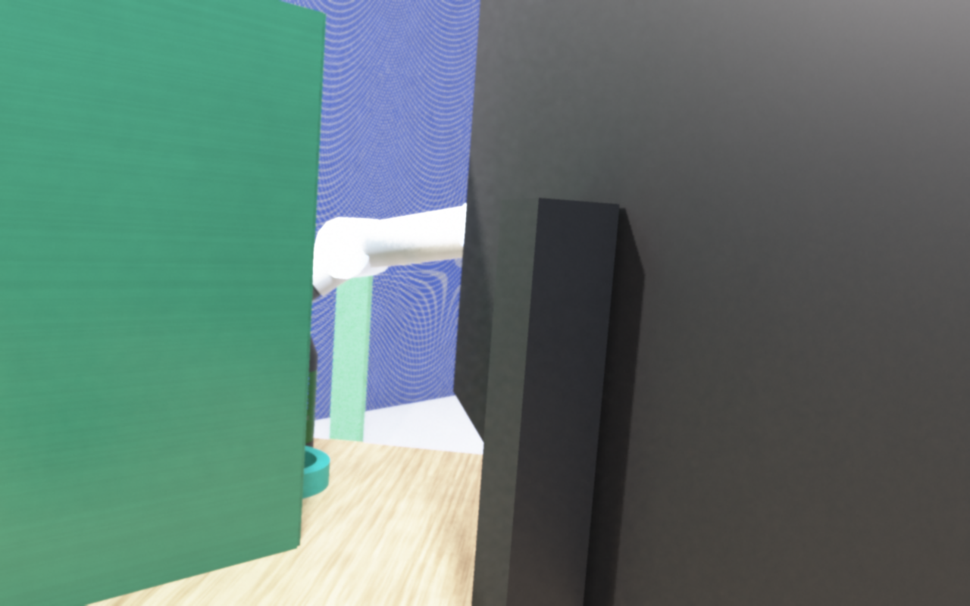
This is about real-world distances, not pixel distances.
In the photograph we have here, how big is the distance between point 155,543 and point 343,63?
3.593 m

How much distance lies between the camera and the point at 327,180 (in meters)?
3.842

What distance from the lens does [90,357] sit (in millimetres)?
489

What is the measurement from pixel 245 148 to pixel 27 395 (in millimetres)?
213

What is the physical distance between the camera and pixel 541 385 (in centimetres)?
23.2

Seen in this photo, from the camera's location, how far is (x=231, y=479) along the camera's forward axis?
1.860 ft

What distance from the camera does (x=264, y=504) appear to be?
1.931ft

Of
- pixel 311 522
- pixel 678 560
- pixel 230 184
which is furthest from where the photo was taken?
pixel 311 522

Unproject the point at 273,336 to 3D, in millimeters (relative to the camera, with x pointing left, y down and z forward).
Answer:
(158, 25, 576)

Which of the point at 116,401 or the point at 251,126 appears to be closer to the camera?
the point at 116,401

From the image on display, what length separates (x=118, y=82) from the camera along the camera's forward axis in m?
0.480

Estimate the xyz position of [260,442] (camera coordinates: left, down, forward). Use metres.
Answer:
(0.170, 0.105, 0.579)

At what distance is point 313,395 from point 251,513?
0.266m

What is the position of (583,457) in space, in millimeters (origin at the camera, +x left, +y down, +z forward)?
(-30, 48, 237)

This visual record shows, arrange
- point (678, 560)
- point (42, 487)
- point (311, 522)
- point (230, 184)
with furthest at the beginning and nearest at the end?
point (311, 522) → point (230, 184) → point (42, 487) → point (678, 560)

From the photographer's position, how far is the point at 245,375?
56.4cm

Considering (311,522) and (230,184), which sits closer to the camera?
(230,184)

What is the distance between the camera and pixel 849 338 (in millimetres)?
125

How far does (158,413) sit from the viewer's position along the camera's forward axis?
52.3 cm

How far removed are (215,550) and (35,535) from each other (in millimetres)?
124

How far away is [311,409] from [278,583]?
0.300 m

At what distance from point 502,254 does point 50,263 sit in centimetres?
33.4
